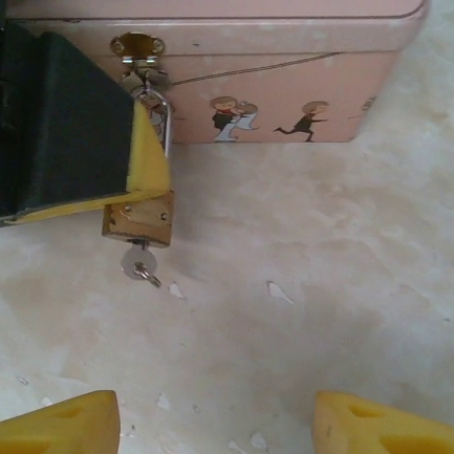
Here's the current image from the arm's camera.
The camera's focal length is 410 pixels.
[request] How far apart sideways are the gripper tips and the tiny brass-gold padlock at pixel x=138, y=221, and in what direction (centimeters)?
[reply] Close to 3.2 cm to the left.
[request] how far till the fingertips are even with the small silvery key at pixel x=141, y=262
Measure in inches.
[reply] 3.6 in ahead.
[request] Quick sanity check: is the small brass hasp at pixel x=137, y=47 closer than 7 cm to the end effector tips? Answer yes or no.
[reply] no
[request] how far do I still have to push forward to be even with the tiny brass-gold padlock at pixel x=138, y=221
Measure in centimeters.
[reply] Roughly 9.4 cm ahead of the tips.
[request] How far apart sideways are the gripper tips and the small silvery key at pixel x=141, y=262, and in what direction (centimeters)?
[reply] 3.2 cm to the left, approximately.
